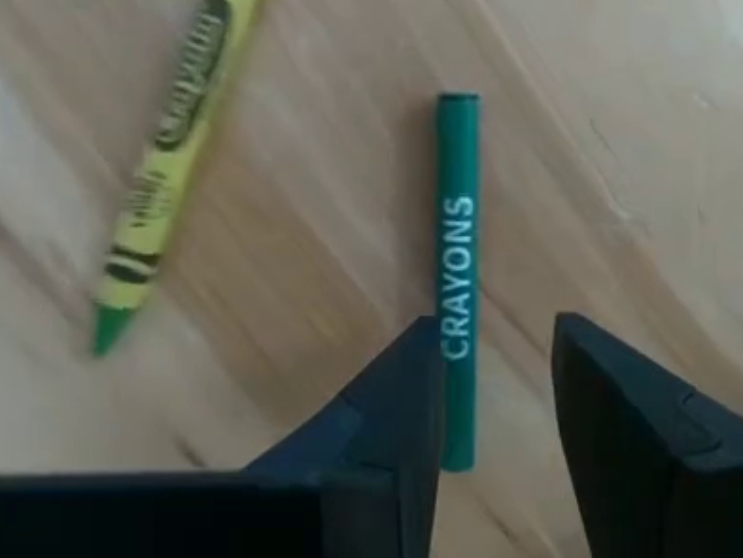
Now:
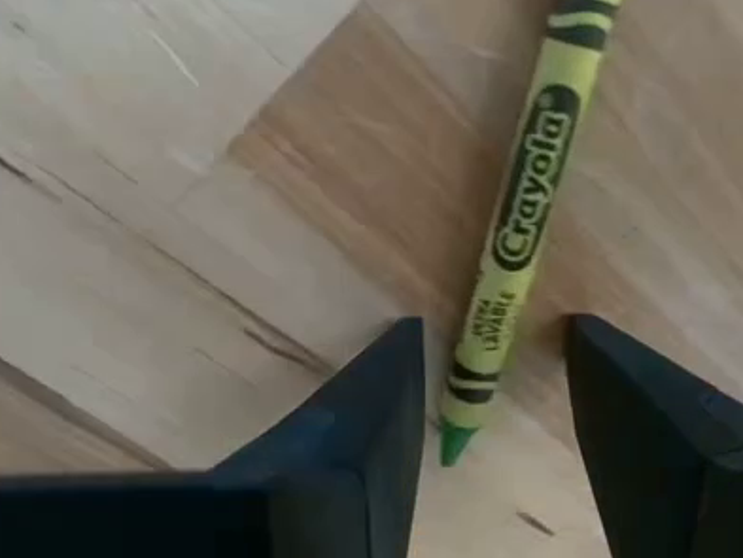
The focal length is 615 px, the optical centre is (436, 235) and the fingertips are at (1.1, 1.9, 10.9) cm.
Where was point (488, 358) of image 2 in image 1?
[136, 234]
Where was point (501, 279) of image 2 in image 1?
[154, 158]
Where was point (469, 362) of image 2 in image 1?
[118, 236]
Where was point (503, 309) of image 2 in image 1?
[152, 187]
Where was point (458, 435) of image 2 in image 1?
[115, 320]
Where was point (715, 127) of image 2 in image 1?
[370, 73]
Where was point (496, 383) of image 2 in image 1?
[152, 264]
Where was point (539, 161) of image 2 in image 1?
[190, 53]
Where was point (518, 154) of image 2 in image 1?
[180, 48]
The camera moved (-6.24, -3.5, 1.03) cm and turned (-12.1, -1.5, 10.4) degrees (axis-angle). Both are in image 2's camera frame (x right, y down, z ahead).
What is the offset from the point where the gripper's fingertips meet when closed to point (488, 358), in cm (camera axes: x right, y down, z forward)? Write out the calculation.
Match in image 1: (136, 234)
Lens distortion: small
Without the rotation = (136, 234) rotated by (12.1, 1.5, -10.4) degrees = (145, 157)
Parallax in x = 145 − 488 = -343 px
Pixels from centre = 145 − 436 = -291 px
Depth = (focal length × move right − pixels from centre × move ahead) / parallax = (615 × (-6.24) − (-291) × 1.03) / (-343) = (-3837.6 − (-299.73)) / (-343) = -3537.87 / (-343) = 10.3 cm
Right of the camera = (x − centre x) × depth / focal length = (488 − 436) × 10.3 / 615 = 0.9 cm
Down from the camera = (y − centre y) × depth / focal length = (358 − 235) × 10.3 / 615 = 2.1 cm
Offset = (right, down, depth) − fingertips = (0.9, 2.1, 10.3) − (1.1, 1.9, 10.9) = (-0.2, 0.2, -0.6) cm
Would closing now pinch that exact spot? yes
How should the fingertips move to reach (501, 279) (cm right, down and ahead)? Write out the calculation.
Match in image 1: (154, 158)
Lens distortion: small
Without the rotation = (154, 158) rotated by (12.1, 1.5, -10.4) degrees = (141, 77)
Parallax in x = 141 − 501 = -360 px
Pixels from centre = 141 − 436 = -295 px
Depth = (focal length × move right − pixels from centre × move ahead) / parallax = (615 × (-6.24) − (-295) × 1.03) / (-360) = (-3837.6 − (-303.85)) / (-360) = -3533.75 / (-360) = 9.8 cm
Right of the camera = (x − centre x) × depth / focal length = (501 − 436) × 9.8 / 615 = 1.0 cm
Down from the camera = (y − centre y) × depth / focal length = (279 − 235) × 9.8 / 615 = 0.7 cm
Offset = (right, down, depth) − fingertips = (1.0, 0.7, 9.8) − (1.1, 1.9, 10.9) = (-0.1, -1.2, -1.1) cm
Would closing now pinch that exact spot? maybe
